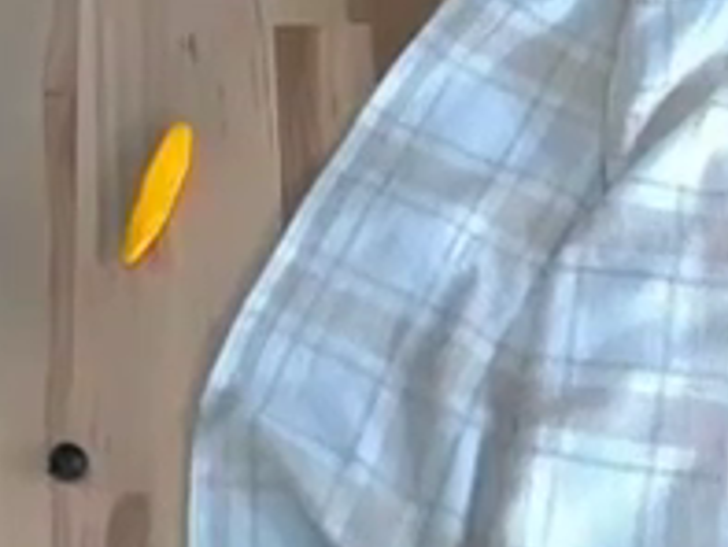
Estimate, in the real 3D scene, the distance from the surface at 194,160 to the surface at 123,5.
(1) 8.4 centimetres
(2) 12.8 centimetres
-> (1)
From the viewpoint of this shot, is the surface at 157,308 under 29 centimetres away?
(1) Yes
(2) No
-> (2)
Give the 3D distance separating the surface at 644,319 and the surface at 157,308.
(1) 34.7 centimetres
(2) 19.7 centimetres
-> (2)
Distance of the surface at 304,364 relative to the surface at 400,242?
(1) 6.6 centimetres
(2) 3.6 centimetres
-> (1)
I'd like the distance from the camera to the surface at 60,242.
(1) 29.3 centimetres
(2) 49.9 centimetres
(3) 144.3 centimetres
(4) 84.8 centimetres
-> (2)
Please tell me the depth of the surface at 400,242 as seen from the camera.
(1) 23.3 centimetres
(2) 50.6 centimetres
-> (2)
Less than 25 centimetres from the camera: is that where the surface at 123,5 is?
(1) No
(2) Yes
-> (1)
